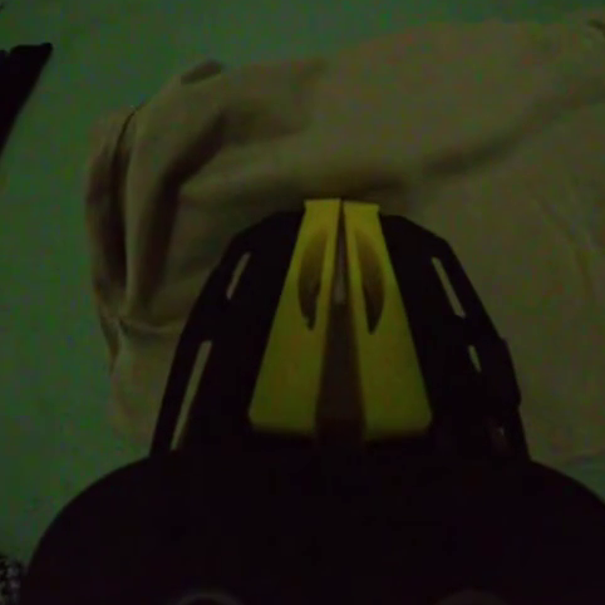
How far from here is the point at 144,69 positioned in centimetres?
28.7

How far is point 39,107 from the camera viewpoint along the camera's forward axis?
0.30m

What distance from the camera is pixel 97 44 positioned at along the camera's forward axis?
31.1 cm

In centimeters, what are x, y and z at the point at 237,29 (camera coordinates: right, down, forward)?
(-7.5, -27.0, 28.6)

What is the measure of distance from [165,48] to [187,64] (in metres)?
0.05

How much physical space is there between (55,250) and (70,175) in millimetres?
71

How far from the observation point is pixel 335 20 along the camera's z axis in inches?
10.84

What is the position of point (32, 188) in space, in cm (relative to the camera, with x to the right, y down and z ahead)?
(-26.3, -9.2, 27.5)

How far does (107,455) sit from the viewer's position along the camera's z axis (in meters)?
0.23

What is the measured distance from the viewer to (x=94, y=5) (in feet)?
1.12

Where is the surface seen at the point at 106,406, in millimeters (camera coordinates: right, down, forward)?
(-139, 78, 232)

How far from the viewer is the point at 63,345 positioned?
0.798 feet

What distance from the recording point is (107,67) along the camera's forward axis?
29.7 centimetres

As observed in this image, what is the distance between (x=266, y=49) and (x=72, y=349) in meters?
0.31

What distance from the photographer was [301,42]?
0.27m
